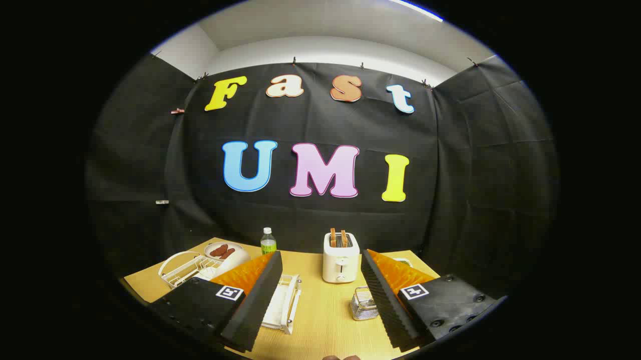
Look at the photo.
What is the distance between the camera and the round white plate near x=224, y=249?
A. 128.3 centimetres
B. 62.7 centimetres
B
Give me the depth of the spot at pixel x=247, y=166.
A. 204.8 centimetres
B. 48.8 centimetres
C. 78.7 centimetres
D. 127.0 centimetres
C
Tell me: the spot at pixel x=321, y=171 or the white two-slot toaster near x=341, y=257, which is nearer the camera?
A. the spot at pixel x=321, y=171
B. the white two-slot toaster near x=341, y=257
B
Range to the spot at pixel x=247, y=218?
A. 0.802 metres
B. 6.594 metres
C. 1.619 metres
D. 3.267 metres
A
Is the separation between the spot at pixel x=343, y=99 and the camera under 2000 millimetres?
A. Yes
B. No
A
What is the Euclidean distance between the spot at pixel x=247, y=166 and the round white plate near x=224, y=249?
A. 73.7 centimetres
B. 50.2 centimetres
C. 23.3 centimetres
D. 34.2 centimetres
B
